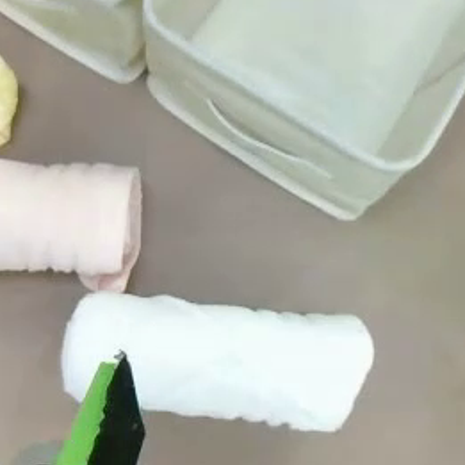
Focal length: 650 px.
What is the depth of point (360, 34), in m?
0.584
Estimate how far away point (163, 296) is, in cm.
46.6
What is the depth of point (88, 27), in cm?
47.8
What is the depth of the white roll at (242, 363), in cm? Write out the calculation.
Real size: about 21.3 cm
Edge pixels: (65, 345), (366, 377)
Size in pixels = sqrt((366 - 65)^2 + (377 - 345)^2) = 303 px
Depth = focal length * real size / size in pixels = 650 * 21.3 / 303 = 45.7 cm
